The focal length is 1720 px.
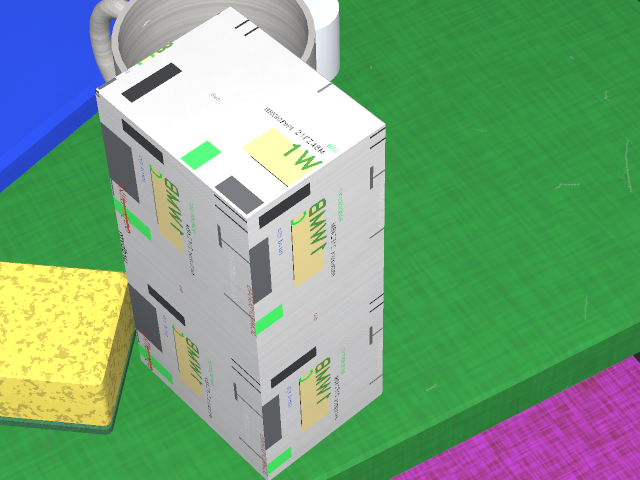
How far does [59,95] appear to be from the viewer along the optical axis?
2.916 feet

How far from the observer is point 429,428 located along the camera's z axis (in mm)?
759

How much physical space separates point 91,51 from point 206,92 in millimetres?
278

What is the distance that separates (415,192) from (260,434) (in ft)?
0.594

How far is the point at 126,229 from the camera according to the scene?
0.705 meters

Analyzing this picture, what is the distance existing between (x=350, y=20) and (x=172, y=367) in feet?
0.841

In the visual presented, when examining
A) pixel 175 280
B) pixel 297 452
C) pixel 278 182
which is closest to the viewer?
pixel 278 182

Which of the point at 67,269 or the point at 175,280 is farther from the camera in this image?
the point at 67,269

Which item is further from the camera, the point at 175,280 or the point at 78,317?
the point at 78,317

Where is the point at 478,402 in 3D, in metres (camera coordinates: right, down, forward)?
(0.071, 0.072, 0.767)

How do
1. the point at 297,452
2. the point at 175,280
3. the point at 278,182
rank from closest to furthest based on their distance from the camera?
1. the point at 278,182
2. the point at 175,280
3. the point at 297,452

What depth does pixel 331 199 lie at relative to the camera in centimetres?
63.9

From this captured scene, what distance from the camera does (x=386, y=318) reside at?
796mm

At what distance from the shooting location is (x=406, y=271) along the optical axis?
0.813 metres

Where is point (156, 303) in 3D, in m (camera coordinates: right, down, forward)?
(-0.069, 0.027, 0.725)

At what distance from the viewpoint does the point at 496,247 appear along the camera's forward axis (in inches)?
32.34

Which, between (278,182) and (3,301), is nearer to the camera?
(278,182)

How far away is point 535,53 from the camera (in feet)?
2.971

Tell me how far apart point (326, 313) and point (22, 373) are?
13.8 centimetres

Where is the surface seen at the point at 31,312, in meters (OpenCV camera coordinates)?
(-0.126, 0.032, 0.751)

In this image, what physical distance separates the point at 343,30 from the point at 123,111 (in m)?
0.299

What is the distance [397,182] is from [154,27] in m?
0.143

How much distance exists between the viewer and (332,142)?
62.8cm
